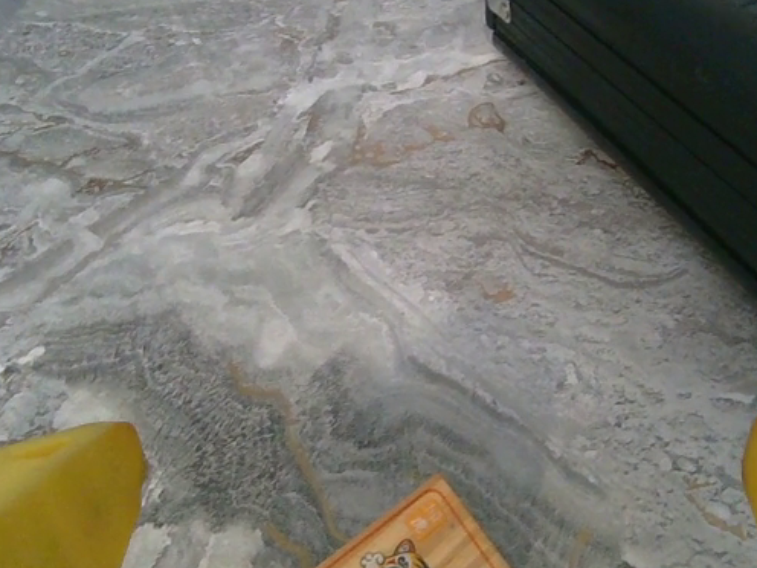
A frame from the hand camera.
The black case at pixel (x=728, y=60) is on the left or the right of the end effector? Right
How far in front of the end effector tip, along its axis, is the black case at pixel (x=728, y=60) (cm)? 7.0 centimetres
